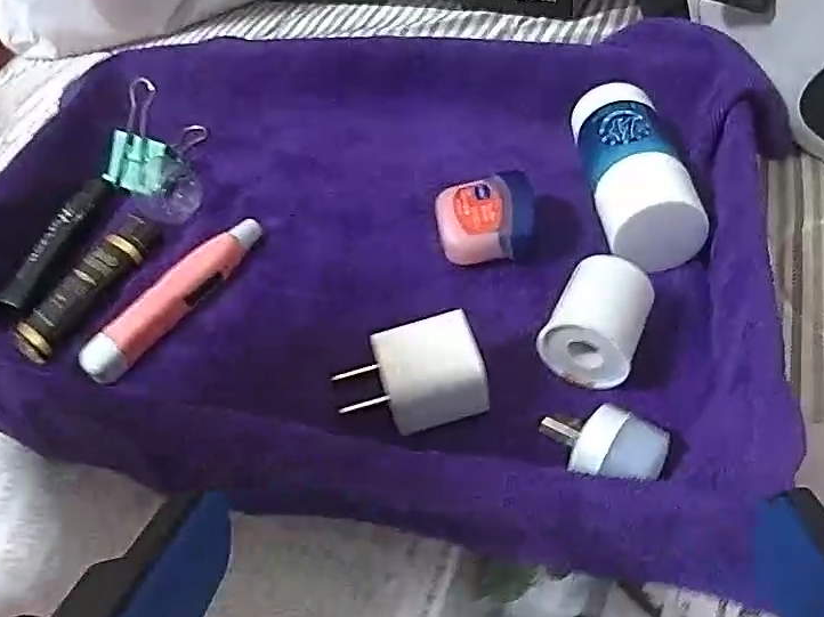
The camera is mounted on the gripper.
**Question:** If the short white cylinder at pixel x=598, y=318 were in the middle of the frame, which direction, left or right, would the camera turn to put the white charger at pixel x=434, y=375 there instead?
**Answer:** Left

**Question:** If the white charger is dragged toward the short white cylinder at pixel x=598, y=318, which side of the white charger trails, left or right?
**Answer:** Left

